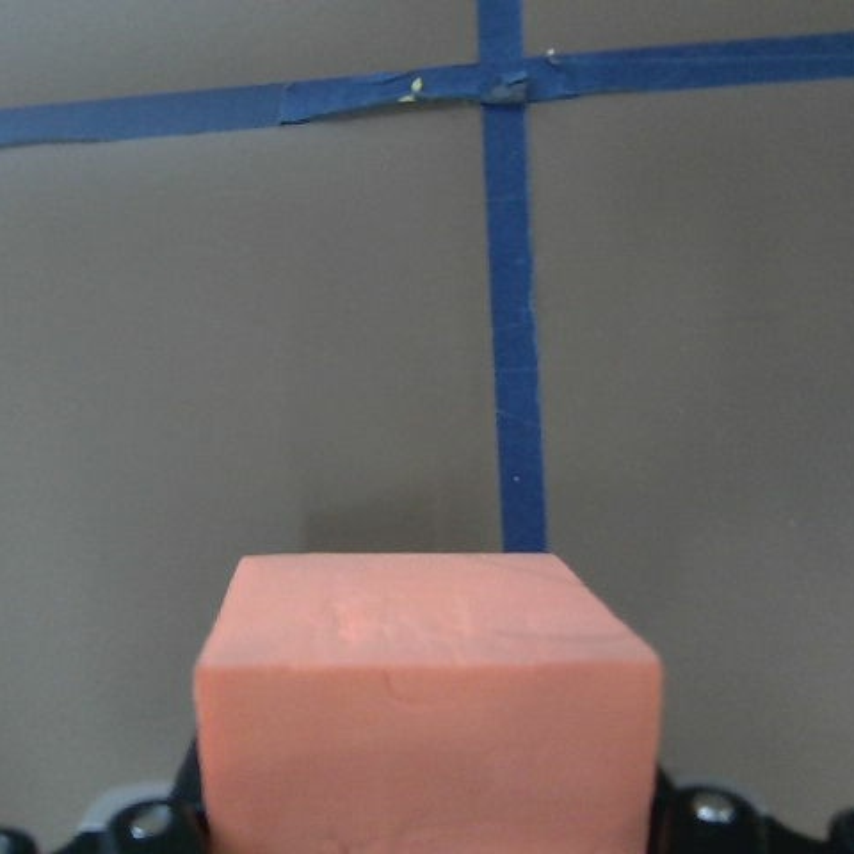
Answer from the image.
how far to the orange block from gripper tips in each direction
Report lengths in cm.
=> left: 0.5; up: 3.1; back: 5.7
